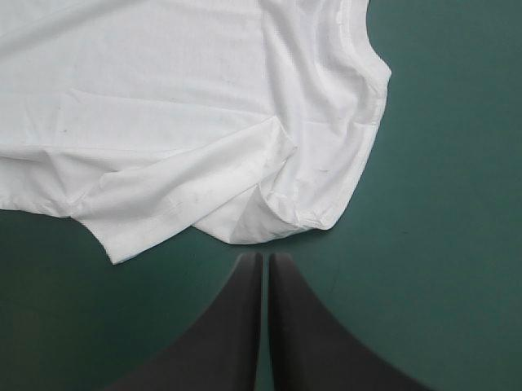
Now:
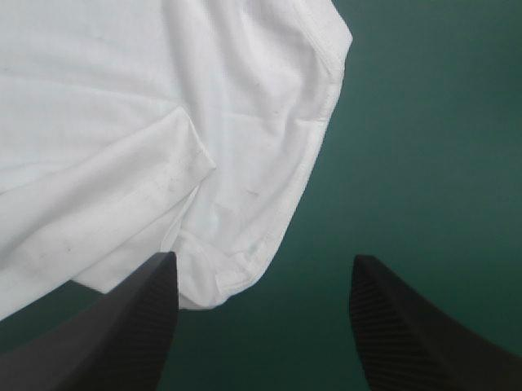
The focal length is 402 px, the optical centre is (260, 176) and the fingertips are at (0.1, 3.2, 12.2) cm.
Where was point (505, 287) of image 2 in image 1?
out of view
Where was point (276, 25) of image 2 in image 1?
[338, 67]
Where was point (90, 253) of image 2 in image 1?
[210, 203]
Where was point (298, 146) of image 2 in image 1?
[356, 140]
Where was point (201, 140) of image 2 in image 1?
[287, 134]
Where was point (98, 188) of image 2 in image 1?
[218, 162]
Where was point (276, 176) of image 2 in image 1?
[341, 160]
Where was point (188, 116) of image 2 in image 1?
[279, 122]
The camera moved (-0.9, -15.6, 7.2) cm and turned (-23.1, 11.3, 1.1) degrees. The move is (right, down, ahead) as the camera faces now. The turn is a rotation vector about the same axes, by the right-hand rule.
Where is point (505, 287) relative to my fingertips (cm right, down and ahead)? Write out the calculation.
Match in image 1: out of view, so can't triangulate
Estimated depth ≈ 28.0 cm
Right of the camera ≈ 16.9 cm
Down from the camera ≈ 7.6 cm
From the fingertips = (right, down, depth) - fingertips = (16.9, 7.6, 28.0) - (0.1, 3.2, 12.2) = (16.8, 4.4, 15.8) cm
Between the fingers? no
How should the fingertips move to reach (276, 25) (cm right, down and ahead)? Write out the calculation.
Match in image 1: (338, 67)
Lens distortion: small
Corrected for the turn = (338, 67) rotated by (23.1, -11.3, -1.1) degrees = (261, -138)
Shift in y = -138 - 25 = -163 px
Pixels from centre = -138 - 176 = -314 px
Depth = (focal length · move down - pixels from centre · move ahead) / shift = (402 · (-15.6) - (-314) · 7.2) / (-163) = (-6271.2 - (-2260.8)) / (-163) = -4010.4 / (-163) = 24.6 cm
Right of the camera = (x - centre x) · depth / focal length = (276 - 260) · 24.6 / 402 = 1.0 cm
Down from the camera = (y - centre y) · depth / focal length = (25 - 176) · 24.6 / 402 = -9.2 cm
From the fingertips = (right, down, depth) - fingertips = (1.0, -9.2, 24.6) - (0.1, 3.2, 12.2) = (0.9, -12.4, 12.4) cm
Between the fingers? no
